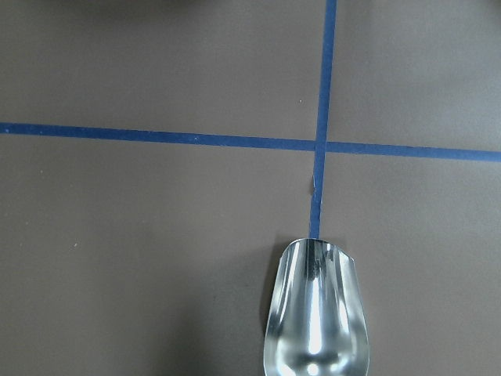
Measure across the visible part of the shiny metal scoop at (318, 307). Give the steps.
Physical size ≈ 8.7 cm
Edge pixels: (270, 307), (362, 307)
Apparent size = 362 - 270 = 92 px
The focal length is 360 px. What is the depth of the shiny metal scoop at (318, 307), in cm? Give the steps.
Depth = focal length · physical size / apparent size = 360 · 8.7 / 92 = 34.0 cm
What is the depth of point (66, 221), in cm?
33.6
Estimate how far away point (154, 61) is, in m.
0.331
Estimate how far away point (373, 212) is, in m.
0.354
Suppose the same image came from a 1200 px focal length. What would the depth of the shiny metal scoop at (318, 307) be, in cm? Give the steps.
Depth = focal length · physical size / apparent size = 1200 · 8.7 / 92 = 113.5 cm
